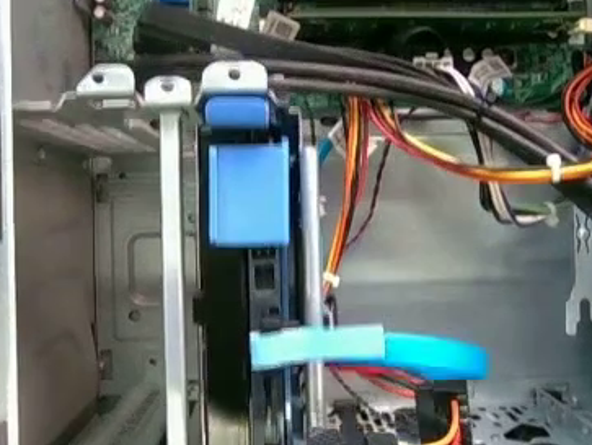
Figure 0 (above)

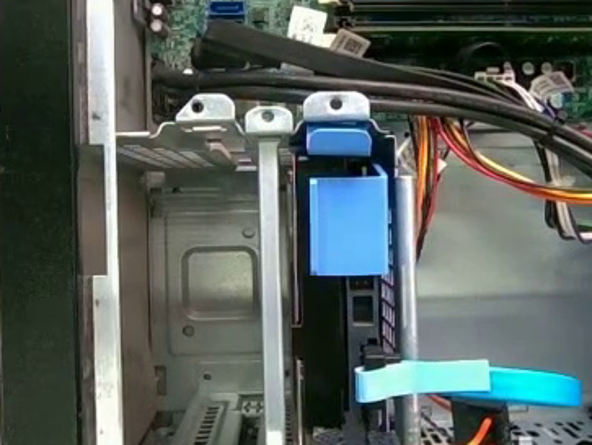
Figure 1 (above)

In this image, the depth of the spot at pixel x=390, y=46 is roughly 11.6 in.
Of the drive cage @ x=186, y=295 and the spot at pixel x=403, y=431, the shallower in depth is the spot at pixel x=403, y=431.
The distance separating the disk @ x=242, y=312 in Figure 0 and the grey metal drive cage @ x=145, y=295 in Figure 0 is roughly 6.3 in.
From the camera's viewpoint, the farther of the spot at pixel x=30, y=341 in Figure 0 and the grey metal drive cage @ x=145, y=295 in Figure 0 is the grey metal drive cage @ x=145, y=295 in Figure 0.
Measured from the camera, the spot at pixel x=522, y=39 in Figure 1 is 11.3 in away.
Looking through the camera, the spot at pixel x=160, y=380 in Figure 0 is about 12.7 in away.
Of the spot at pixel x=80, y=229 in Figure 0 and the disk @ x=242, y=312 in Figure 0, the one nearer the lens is the disk @ x=242, y=312 in Figure 0.
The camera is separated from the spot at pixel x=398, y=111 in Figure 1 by 9.5 in.
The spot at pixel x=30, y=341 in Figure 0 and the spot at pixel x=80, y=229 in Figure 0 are 3.3 in apart.
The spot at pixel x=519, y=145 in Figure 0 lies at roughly 9.8 in from the camera.
